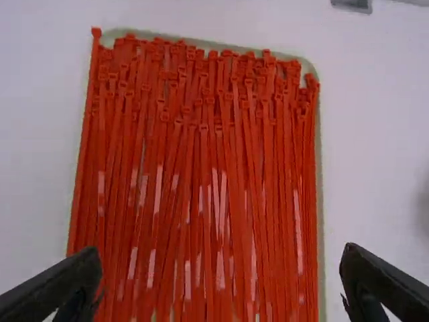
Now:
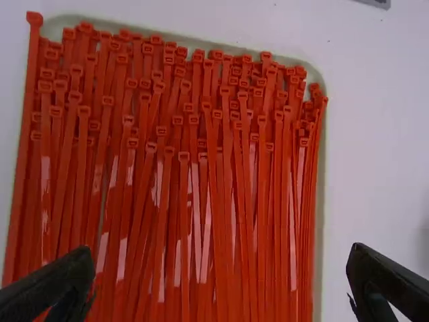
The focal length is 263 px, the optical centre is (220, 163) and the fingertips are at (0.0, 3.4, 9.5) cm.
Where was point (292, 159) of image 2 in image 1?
[292, 132]
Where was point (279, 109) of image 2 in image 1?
[279, 92]
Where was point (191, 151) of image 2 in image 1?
[209, 124]
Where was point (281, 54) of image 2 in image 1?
[279, 50]
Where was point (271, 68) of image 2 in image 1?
[271, 60]
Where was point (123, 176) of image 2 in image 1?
[157, 143]
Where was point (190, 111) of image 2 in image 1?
[208, 94]
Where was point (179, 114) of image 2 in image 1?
[199, 97]
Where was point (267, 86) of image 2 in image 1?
[268, 75]
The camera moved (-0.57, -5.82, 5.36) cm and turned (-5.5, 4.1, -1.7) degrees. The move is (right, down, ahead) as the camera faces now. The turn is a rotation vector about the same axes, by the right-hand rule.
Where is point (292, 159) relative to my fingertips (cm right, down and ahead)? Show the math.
Same point in image 1: (292, 132)
Lens distortion: small
Without the rotation = (292, 132) rotated by (5.5, -4.1, 1.7) degrees = (274, 109)
Parallax in y = 109 - 159 = -50 px
Pixels from centre = 109 - 163 = -54 px
Depth = (focal length * move down - pixels from centre * move ahead) / parallax = (263 * (-5.82) - (-54) * 5.36) / (-50) = (-1530.66 - (-289.44)) / (-50) = -1241.22 / (-50) = 24.8 cm
Right of the camera = (x - centre x) * depth / focal length = (292 - 220) * 24.8 / 263 = 6.8 cm
Down from the camera = (y - centre y) * depth / focal length = (159 - 163) * 24.8 / 263 = -0.4 cm
From the fingertips = (right, down, depth) - fingertips = (6.8, -0.4, 24.8) - (0.0, 3.4, 9.5) = (6.8, -3.8, 15.3) cm
Between the fingers? no
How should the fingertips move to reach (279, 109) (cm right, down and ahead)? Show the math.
Same point in image 1: (279, 92)
Lens distortion: small
Without the rotation = (279, 92) rotated by (5.5, -4.1, 1.7) degrees = (263, 67)
Parallax in y = 67 - 109 = -42 px
Pixels from centre = 67 - 163 = -96 px
Depth = (focal length * move down - pixels from centre * move ahead) / parallax = (263 * (-5.82) - (-96) * 5.36) / (-42) = (-1530.66 - (-514.56)) / (-42) = -1016.1 / (-42) = 24.2 cm
Right of the camera = (x - centre x) * depth / focal length = (279 - 220) * 24.2 / 263 = 5.4 cm
Down from the camera = (y - centre y) * depth / focal length = (109 - 163) * 24.2 / 263 = -5.0 cm
From the fingertips = (right, down, depth) - fingertips = (5.4, -5.0, 24.2) - (0.0, 3.4, 9.5) = (5.4, -8.4, 14.7) cm
Between the fingers? no
